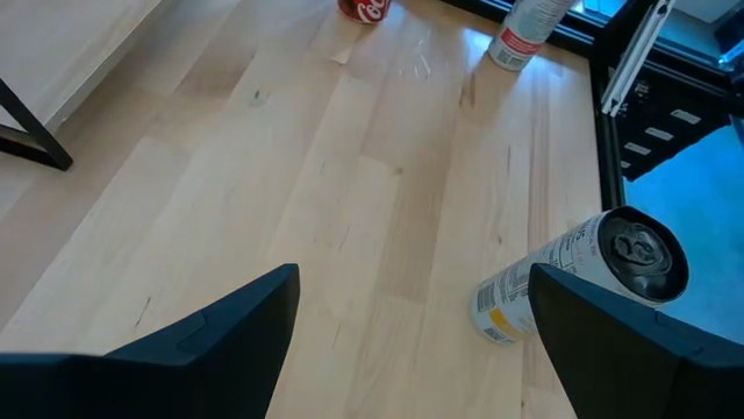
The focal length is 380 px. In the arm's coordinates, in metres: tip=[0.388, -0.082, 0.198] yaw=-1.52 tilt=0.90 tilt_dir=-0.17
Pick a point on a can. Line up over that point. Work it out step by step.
Can: pixel (621, 250)
Going straight down, the gripper lands at: (319, 369)
Error right in the picture: about 0.136 m
Error up in the picture: about 0.043 m
Picture right, in the arm's axes = (cos(yaw), sin(yaw)) = (cos(-1.52), sin(-1.52)) = (0.051, -0.999)
Picture up, in the arm's axes = (-sin(yaw), cos(yaw)) = (0.999, 0.051)
Move = error right * picture right + error up * picture up = 0.136 * (0.051, -0.999) + 0.043 * (0.999, 0.051) = (0.050, -0.134) m
New position = tip + move = (0.388, -0.082) + (0.050, -0.134) = (0.438, -0.216) m
Distance to move = sqrt(0.050^2 + (-0.134)^2) = 0.143 m
Lined up already (within 0.02 m)? 0.143 >= 0.02, so no
